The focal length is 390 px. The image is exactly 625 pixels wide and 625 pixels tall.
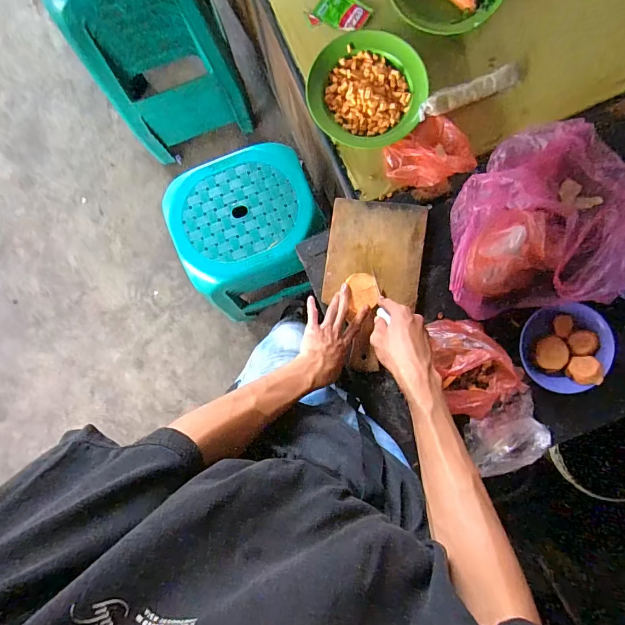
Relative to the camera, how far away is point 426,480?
0.424m

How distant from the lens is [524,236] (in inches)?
23.07

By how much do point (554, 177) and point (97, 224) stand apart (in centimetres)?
148.9

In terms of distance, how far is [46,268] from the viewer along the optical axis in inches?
60.56

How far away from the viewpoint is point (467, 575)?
0.359 m

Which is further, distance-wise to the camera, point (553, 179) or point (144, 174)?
point (144, 174)

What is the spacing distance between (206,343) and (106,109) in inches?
38.36

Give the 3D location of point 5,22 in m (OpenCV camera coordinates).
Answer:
(-1.237, -1.169, 1.573)

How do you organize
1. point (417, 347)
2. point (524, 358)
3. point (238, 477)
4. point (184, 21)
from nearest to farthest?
point (238, 477)
point (417, 347)
point (524, 358)
point (184, 21)

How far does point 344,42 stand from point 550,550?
143.5cm

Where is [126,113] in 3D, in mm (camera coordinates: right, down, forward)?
(-554, -593, 1162)

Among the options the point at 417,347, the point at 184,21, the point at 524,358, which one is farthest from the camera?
the point at 184,21

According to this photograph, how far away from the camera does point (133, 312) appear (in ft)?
4.965

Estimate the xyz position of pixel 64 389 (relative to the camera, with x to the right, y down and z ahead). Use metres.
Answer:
(-0.978, 0.304, 1.543)

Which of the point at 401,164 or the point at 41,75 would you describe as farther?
the point at 41,75

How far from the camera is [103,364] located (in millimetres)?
1534

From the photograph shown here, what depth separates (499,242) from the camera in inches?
23.99

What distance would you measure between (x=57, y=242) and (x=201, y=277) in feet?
3.456

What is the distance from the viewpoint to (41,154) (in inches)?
60.59

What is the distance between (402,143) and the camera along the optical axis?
2.307ft

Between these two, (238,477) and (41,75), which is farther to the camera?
(41,75)

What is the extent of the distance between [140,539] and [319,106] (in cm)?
71.8

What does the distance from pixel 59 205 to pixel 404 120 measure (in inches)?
56.37
